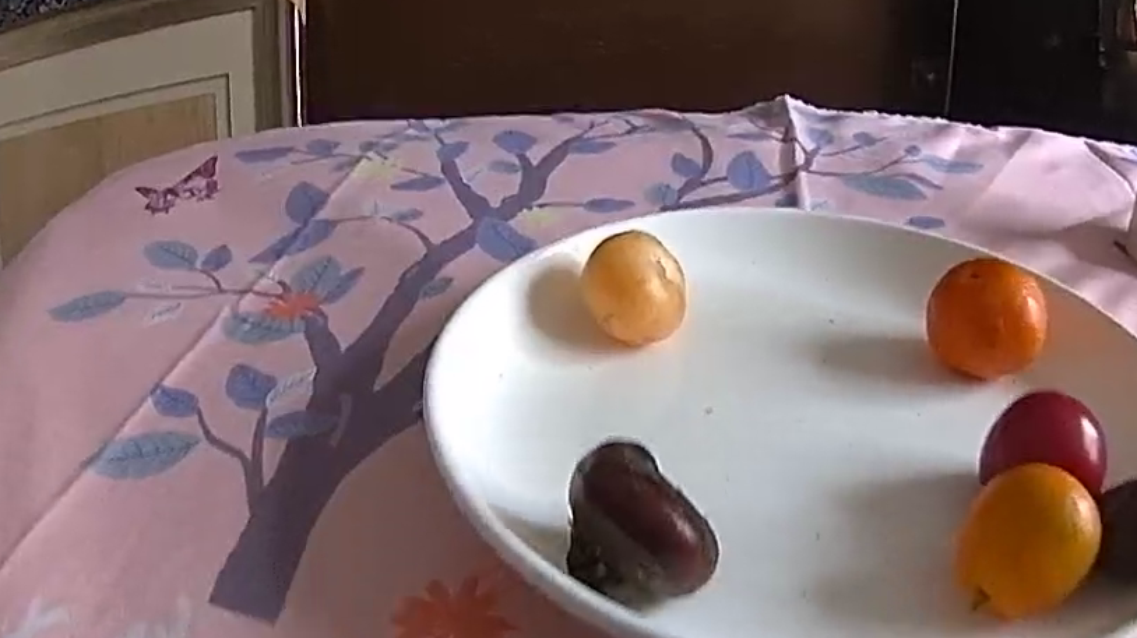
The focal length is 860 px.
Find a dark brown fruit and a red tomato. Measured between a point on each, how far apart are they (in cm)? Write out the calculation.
Dark brown fruit: pixel (644, 540), depth ≈ 19.5 cm
Red tomato: pixel (1048, 427), depth ≈ 22.4 cm
Offset across the image ≈ 11.9 cm
Depth offset = 22.4 − 19.5 = 2.9 cm
Straight-line distance = √(offset across the image² + depth offset²) = √(11.9² + 2.9²) = 12.2 cm
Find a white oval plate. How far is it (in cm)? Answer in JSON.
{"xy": [799, 409], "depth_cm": 29.3}
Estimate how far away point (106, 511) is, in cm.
24.6
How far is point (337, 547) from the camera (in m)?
0.241
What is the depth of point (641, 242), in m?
0.306
